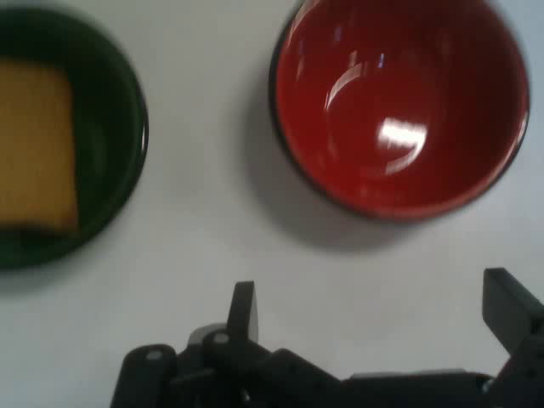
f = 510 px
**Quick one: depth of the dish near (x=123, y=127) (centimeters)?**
32.7

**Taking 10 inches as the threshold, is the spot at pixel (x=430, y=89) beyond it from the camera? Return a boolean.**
True

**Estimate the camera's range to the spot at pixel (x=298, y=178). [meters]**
0.354

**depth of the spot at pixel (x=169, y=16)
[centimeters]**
35.6

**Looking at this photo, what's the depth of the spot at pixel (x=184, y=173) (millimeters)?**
348

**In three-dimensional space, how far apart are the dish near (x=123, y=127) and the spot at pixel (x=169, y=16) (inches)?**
3.5

